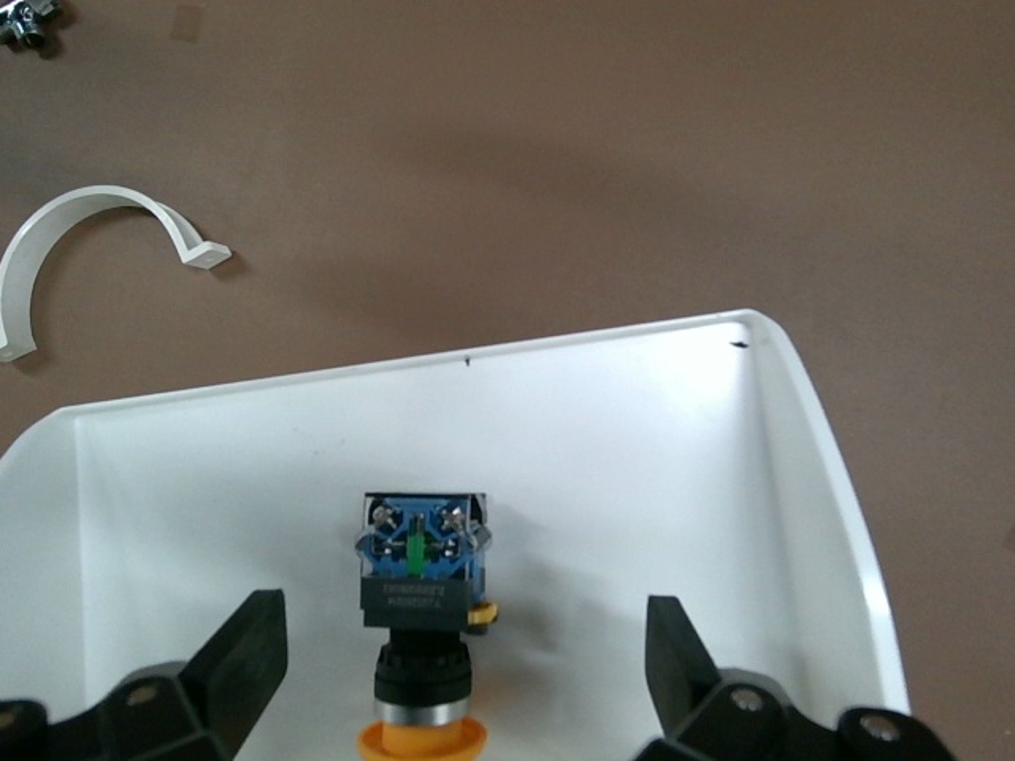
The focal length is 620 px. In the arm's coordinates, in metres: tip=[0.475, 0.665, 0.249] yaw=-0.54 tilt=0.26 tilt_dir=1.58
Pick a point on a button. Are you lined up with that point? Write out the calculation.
Button: pixel (424, 669)
Spot straight below the gripper: (491, 580)
Offset right in the picture ~ -0.017 m
Offset up in the picture ~ -0.023 m
Picture right, in the arm's axes = (cos(yaw), sin(yaw)) = (cos(-0.54), sin(-0.54)) = (0.858, -0.514)
Picture up, in the arm's axes = (-sin(yaw), cos(yaw)) = (0.514, 0.858)
Move = offset right * picture right + offset up * picture up = -0.017 * (0.858, -0.514) + (-0.023) * (0.514, 0.858) = (-0.026, -0.011) m
Target = tip + move = (0.475, 0.665) + (-0.026, -0.011) = (0.449, 0.654) m
Distance to move = sqrt((-0.026)**2 + (-0.011)**2) = 0.028 m
Lined up (within 0.02 m)? 0.028 >= 0.02, so no
